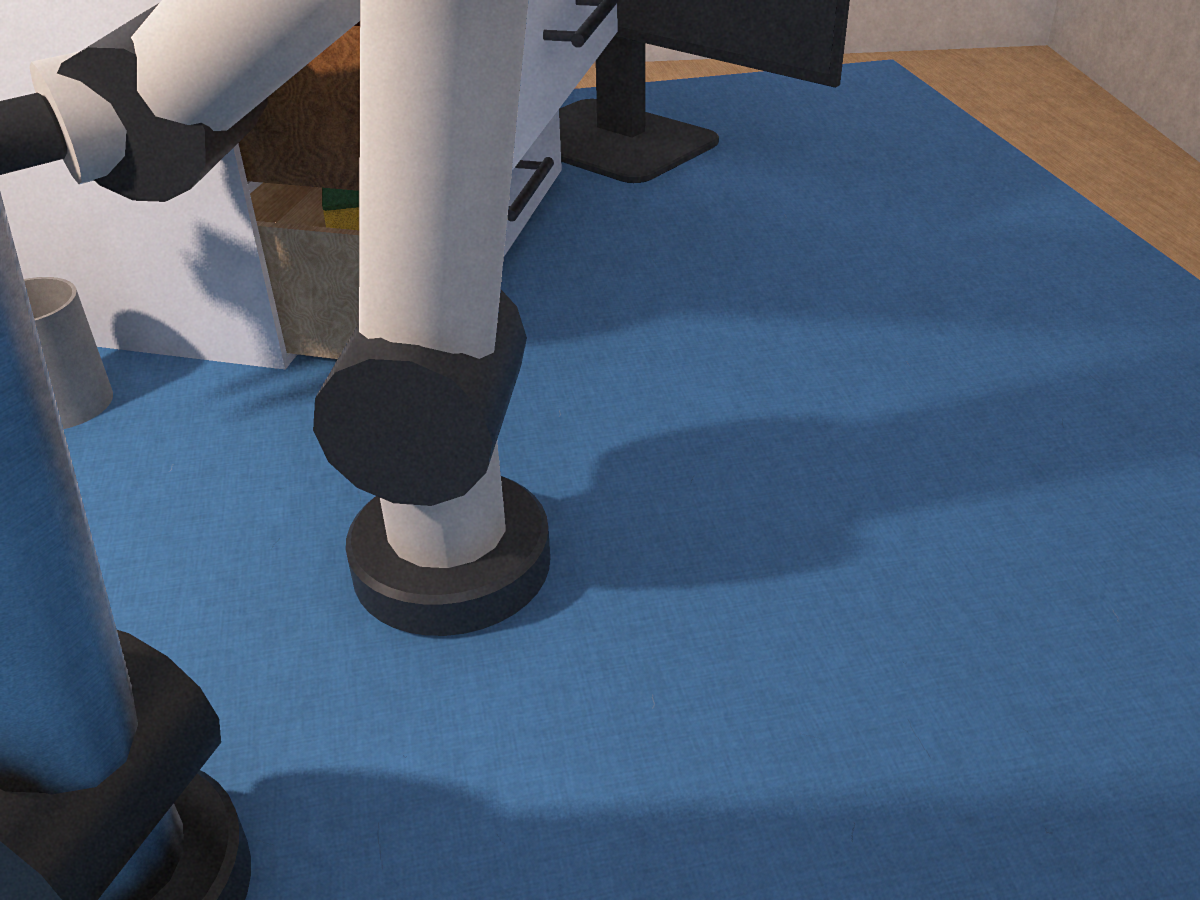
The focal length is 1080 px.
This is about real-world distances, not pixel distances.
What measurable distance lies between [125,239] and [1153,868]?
2.705ft

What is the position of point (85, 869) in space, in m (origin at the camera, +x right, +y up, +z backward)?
(-0.203, -0.166, -0.425)

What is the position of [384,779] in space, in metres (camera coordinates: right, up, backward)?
(-0.116, -0.177, -0.579)

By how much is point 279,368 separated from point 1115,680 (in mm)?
668

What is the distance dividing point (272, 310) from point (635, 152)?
53.3cm

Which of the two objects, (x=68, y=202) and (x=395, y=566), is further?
(x=68, y=202)

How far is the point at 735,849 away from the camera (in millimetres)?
542

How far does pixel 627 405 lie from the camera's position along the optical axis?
854 mm

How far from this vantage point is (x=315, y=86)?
75.9 cm

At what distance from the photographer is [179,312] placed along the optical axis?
2.941 feet

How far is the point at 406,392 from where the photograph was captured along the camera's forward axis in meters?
0.56

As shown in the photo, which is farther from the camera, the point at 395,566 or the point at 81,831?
the point at 395,566

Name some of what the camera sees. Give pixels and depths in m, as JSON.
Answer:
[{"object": "monitor", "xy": [698, 30], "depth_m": 1.135}]

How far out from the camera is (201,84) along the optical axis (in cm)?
61.1

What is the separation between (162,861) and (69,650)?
15.3 cm

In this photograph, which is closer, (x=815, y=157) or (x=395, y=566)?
(x=395, y=566)

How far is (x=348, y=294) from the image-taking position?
0.86 metres

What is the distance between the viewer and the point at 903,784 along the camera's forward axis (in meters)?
0.57
